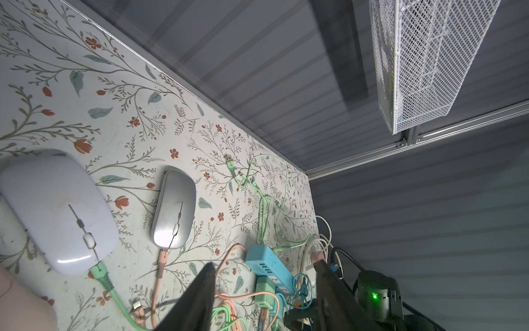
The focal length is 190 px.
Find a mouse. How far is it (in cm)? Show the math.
Pixel: (177, 199)
Edges: (157, 206), (194, 214)
Size in the image = sqrt((194 - 157)^2 + (214 - 206)^2) = 38 px
Actual size ≈ 5.3 cm
Distance from the camera = focal length * actual size / size in the image = 190 * 5.3 / 38 = 26.5 cm
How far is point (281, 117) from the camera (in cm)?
57.3
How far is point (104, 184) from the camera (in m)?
0.22
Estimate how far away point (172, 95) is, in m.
0.35
